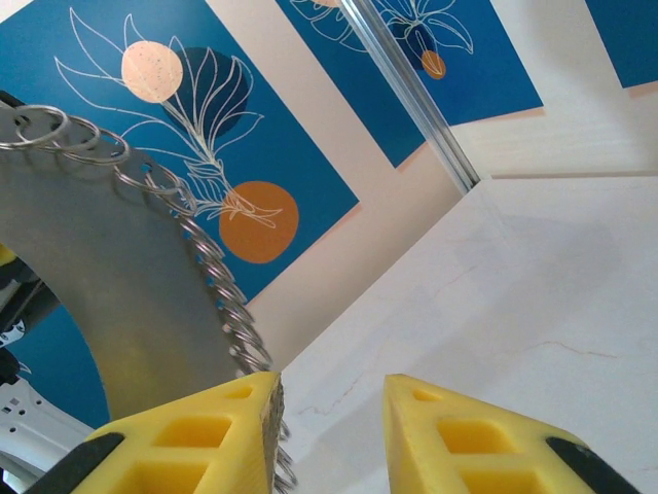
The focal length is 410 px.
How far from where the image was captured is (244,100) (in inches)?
30.01

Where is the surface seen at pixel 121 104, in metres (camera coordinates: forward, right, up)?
(0.698, -0.357, 0.248)

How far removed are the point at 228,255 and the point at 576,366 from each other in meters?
0.60

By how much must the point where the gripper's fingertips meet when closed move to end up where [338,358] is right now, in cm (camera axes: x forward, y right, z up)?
(60.7, 1.9, -16.0)

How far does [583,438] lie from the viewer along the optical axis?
354 millimetres

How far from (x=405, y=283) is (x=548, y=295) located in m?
0.28

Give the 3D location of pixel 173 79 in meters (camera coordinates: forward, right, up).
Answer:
(0.719, -0.275, 0.299)

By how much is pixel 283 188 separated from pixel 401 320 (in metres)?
0.35

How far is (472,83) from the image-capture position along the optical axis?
724 mm

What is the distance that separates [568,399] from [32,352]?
2.692 feet

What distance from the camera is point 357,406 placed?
1.888 feet

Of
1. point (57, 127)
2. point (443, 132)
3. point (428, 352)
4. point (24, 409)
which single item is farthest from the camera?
point (443, 132)

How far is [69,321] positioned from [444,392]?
0.81 meters

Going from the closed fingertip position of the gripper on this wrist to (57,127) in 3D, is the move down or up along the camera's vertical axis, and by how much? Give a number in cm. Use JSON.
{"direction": "up", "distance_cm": 8.9}

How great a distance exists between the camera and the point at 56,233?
0.16m

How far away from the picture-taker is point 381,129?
0.86 metres

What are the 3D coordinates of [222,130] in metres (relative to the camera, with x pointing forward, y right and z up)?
(0.757, -0.196, 0.219)

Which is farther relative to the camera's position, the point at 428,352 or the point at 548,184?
the point at 548,184

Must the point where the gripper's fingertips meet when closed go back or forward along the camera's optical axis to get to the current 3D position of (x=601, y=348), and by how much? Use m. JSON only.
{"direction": "forward", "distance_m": 0.313}

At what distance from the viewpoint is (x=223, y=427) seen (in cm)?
7.1

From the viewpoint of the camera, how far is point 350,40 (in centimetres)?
80.9

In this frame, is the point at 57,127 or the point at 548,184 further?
the point at 548,184

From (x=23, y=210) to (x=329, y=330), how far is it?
26.63 inches

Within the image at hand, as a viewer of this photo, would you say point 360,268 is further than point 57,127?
Yes

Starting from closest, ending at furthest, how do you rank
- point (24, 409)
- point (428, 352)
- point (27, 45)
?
point (24, 409) → point (428, 352) → point (27, 45)

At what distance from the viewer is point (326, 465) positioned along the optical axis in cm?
52.4

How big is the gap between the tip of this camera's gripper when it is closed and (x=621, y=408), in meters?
0.38
